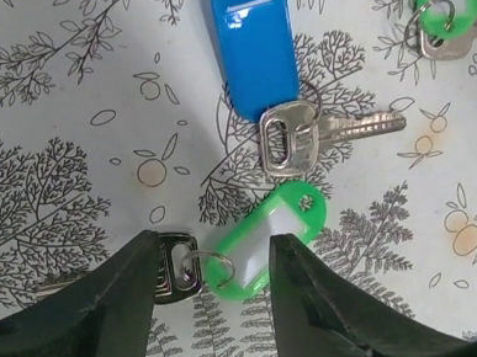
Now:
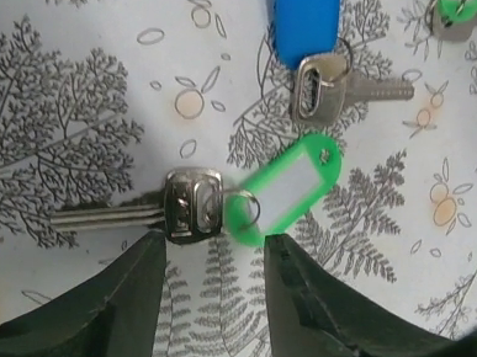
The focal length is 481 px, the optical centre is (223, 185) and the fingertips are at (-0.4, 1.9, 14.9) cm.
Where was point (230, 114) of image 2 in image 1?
[195, 176]
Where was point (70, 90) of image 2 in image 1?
[36, 178]
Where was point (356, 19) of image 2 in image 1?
[324, 57]
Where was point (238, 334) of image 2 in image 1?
out of view
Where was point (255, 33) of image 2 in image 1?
[210, 94]
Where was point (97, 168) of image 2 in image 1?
[72, 242]
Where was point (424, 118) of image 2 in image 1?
[425, 146]
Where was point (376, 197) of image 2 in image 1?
[376, 235]
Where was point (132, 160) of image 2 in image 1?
[104, 232]
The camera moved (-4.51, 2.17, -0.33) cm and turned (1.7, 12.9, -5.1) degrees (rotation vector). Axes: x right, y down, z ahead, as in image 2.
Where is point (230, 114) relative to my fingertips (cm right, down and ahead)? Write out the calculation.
In image 1: (195, 176)
Lens distortion: small
With the camera's turn undone = (195, 176) rotated by (-1.7, -12.9, 5.1) degrees = (83, 183)
Parallax in x = 83 - 230 = -147 px
Pixels from centre = 83 - 223 = -140 px
Depth = (focal length * move right - pixels from centre * move ahead) / parallax = (481 * (-4.51) - (-140) * (-0.33)) / (-147) = (-2169.31 - 46.2) / (-147) = -2215.51 / (-147) = 15.1 cm
Right of the camera = (x - centre x) * depth / focal length = (230 - 223) * 15.1 / 481 = 0.2 cm
Down from the camera = (y - centre y) * depth / focal length = (114 - 185) * 15.1 / 481 = -2.2 cm
Offset = (right, down, depth) - fingertips = (0.2, -2.2, 15.1) - (-0.4, 1.9, 14.9) = (0.6, -4.1, 0.2) cm
Would closing now pinch that exact spot? no
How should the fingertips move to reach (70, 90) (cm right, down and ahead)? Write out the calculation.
In image 1: (36, 178)
Lens distortion: small
With the camera's turn undone = (36, 178) rotated by (-1.7, -12.9, 5.1) degrees = (-102, 168)
Parallax in x = -102 - 70 = -172 px
Pixels from centre = -102 - 223 = -325 px
Depth = (focal length * move right - pixels from centre * move ahead) / parallax = (481 * (-4.51) - (-325) * (-0.33)) / (-172) = (-2169.31 - 107.25) / (-172) = -2276.56 / (-172) = 13.2 cm
Right of the camera = (x - centre x) * depth / focal length = (70 - 223) * 13.2 / 481 = -4.2 cm
Down from the camera = (y - centre y) * depth / focal length = (90 - 185) * 13.2 / 481 = -2.6 cm
Offset = (right, down, depth) - fingertips = (-4.2, -2.6, 13.2) - (-0.4, 1.9, 14.9) = (-3.8, -4.5, -1.7) cm
Would closing now pinch that exact spot? no
